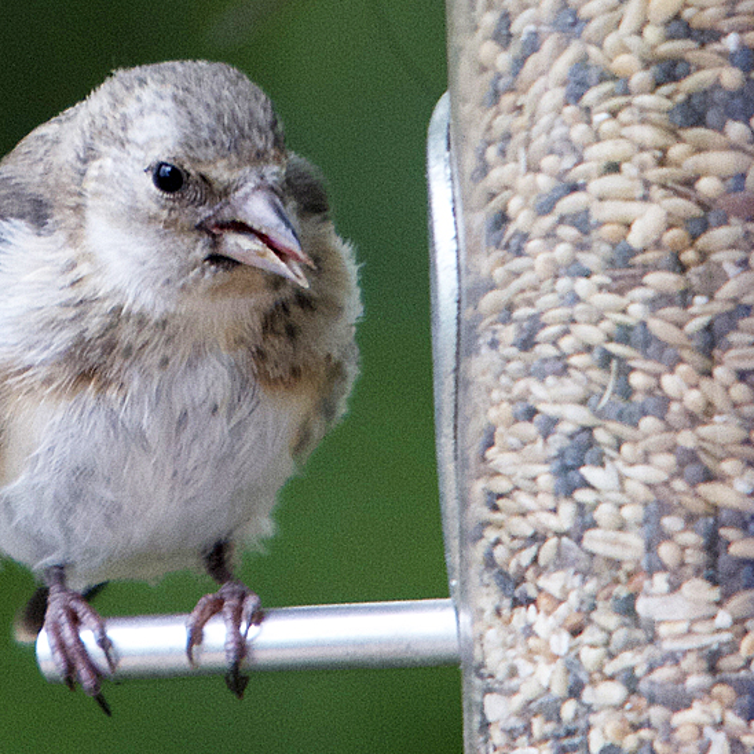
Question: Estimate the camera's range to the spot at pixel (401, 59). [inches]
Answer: 16.0 inches

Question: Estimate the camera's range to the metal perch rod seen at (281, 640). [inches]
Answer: 10.7 inches

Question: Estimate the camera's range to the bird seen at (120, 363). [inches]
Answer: 12.2 inches

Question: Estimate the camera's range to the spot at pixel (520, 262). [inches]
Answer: 10.3 inches

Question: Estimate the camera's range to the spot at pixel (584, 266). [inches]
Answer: 10.0 inches

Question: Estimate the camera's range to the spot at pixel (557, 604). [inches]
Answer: 10.1 inches

